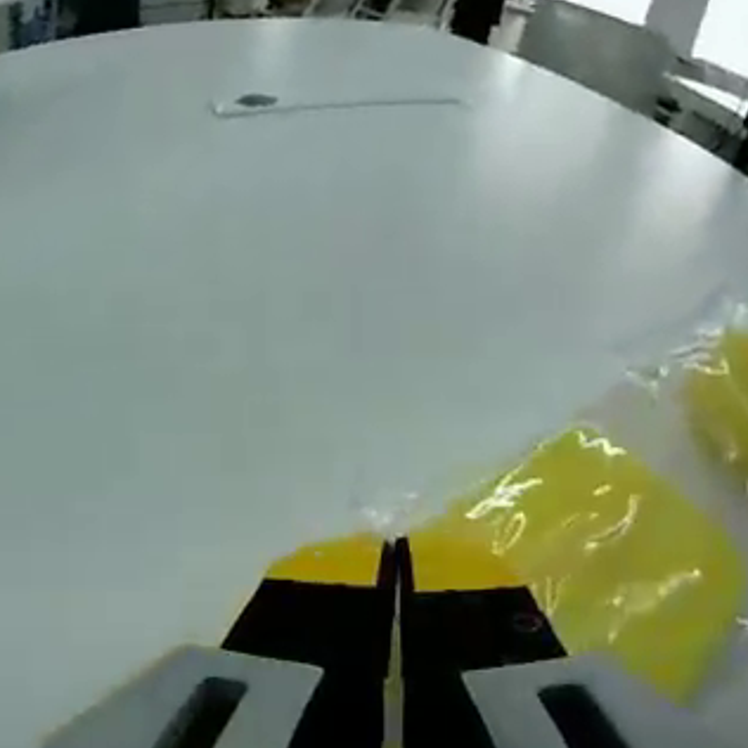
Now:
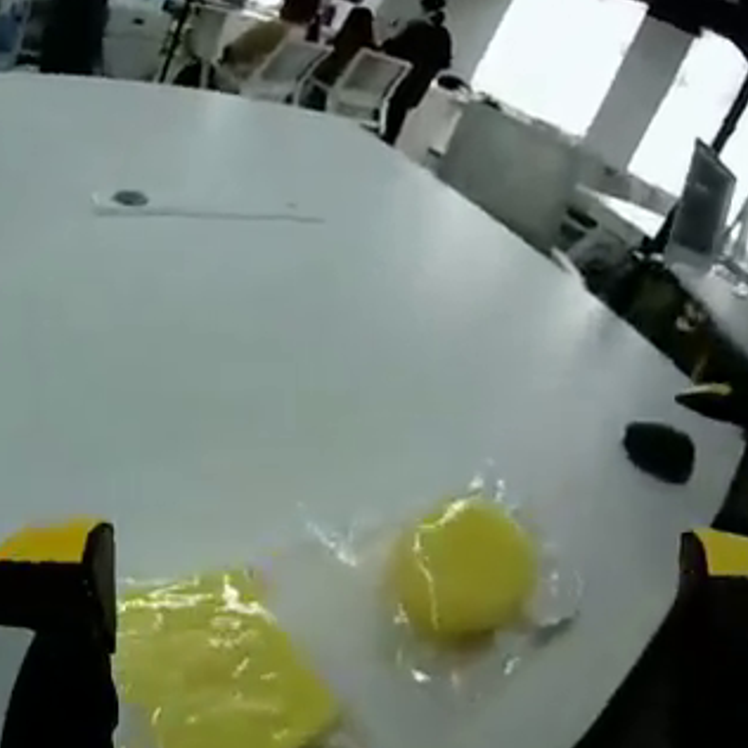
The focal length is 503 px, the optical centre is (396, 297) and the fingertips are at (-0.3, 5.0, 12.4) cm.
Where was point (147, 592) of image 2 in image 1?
[489, 492]
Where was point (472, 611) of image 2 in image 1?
out of view
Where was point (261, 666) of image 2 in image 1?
[674, 528]
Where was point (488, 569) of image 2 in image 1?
out of view
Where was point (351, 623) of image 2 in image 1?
[693, 467]
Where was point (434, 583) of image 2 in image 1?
out of view
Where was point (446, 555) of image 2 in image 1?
out of view
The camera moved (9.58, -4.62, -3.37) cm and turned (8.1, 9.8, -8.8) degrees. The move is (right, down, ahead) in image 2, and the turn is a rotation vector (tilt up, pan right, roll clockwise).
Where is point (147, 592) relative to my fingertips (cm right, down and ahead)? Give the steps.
Match in image 1: (489, 492)
Lens distortion: too large to triangulate
Depth ~ 15.2 cm
Right of the camera ~ -9.6 cm
Down from the camera ~ 11.4 cm
From the fingertips = (right, down, depth) - fingertips = (-9.6, 11.4, 15.2) - (-0.3, 5.0, 12.4) = (-9.3, 6.4, 2.8) cm
Between the fingers? no
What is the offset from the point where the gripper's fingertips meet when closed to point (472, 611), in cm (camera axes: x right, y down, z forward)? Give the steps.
Match in image 1: out of view, so can't triangulate
Depth ~ 21.2 cm
Right of the camera ~ 3.7 cm
Down from the camera ~ 15.5 cm
From the fingertips = (right, down, depth) - fingertips = (3.7, 15.5, 21.2) - (-0.3, 5.0, 12.4) = (4.0, 10.5, 8.8) cm
Between the fingers? no
